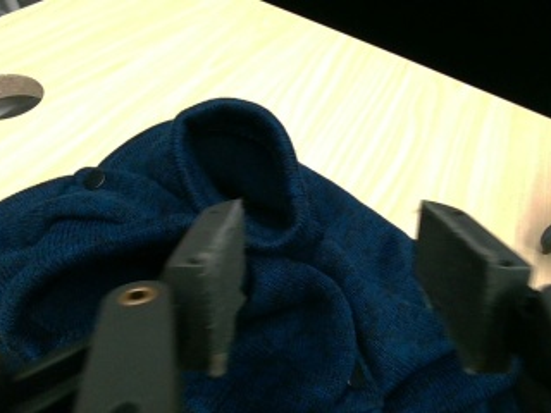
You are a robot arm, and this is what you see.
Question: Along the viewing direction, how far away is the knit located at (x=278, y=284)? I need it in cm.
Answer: 16.0

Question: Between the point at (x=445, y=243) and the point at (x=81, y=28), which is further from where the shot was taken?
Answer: point at (x=81, y=28)

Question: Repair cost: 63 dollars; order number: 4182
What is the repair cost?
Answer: 63 dollars

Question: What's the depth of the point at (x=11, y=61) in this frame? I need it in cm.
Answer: 28.7

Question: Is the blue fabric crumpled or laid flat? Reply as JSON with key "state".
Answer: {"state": "crumpled"}

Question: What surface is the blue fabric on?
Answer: It is on a light wood-grain tabletop.

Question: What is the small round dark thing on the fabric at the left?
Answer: A button or snap

